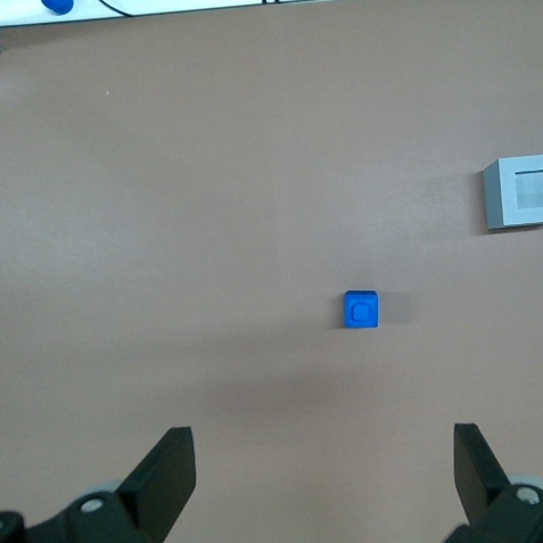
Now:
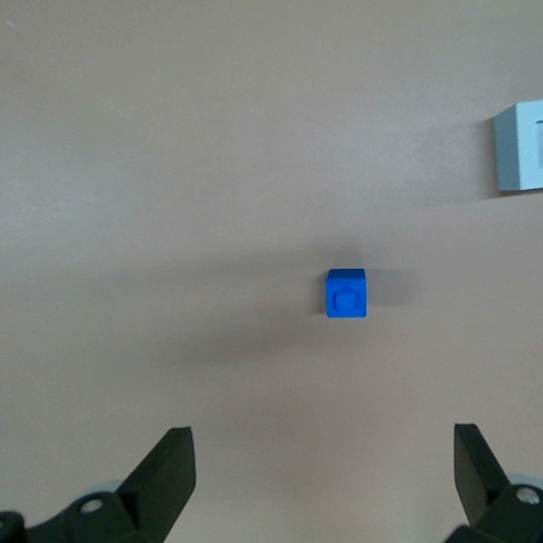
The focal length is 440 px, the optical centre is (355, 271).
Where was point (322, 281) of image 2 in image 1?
[341, 299]
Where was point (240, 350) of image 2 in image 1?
[269, 357]
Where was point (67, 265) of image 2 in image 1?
[129, 281]
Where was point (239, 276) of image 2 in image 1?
[272, 294]
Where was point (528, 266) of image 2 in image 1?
[514, 291]
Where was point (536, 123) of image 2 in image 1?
[515, 174]
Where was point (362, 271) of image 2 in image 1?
[374, 292]
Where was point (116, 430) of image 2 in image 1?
[156, 428]
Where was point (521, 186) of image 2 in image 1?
[504, 222]
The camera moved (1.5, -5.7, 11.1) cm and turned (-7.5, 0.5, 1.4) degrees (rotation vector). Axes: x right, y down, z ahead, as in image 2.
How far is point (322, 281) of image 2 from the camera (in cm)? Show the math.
Match in image 1: (341, 299)
Lens distortion: small
Without the rotation = (341, 299) rotated by (7.5, -0.5, -1.4) degrees = (337, 242)
Parallax in y = 242 − 281 = -39 px
Pixels from centre = 242 − 271 = -29 px
Depth = (focal length × move down − pixels from centre × move ahead) / parallax = (440 × (-5.7) − (-29) × 11.1) / (-39) = (-2508 − (-321.9)) / (-39) = -2186.1 / (-39) = 56.1 cm
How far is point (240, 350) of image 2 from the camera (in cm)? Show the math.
Match in image 1: (269, 357)
Lens distortion: small
Without the rotation = (269, 357) rotated by (7.5, -0.5, -1.4) degrees = (268, 301)
Parallax in y = 301 − 350 = -49 px
Pixels from centre = 301 − 271 = 30 px
Depth = (focal length × move down − pixels from centre × move ahead) / parallax = (440 × (-5.7) − 30 × 11.1) / (-49) = (-2508 − 333) / (-49) = -2841 / (-49) = 58.0 cm
